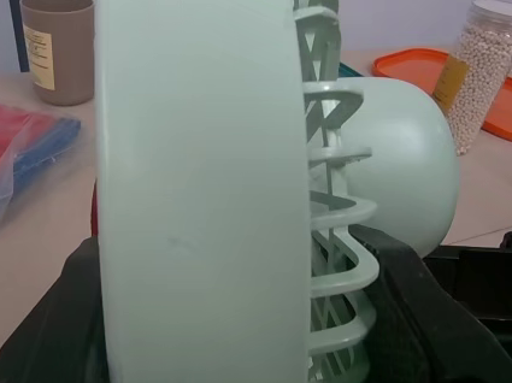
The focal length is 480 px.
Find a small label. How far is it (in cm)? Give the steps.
Pixel: (39, 41)
Opposite edges: (37, 32), (42, 87)
Size in pixels = √((42 - 37)² + (87 - 32)²) = 55 px
True size ≈ 5.3 cm
Distance = focal length · true size / size in pixels = 480 · 5.3 / 55 = 46.3 cm
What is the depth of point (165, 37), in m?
0.060
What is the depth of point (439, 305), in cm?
6.4
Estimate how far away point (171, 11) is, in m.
0.061
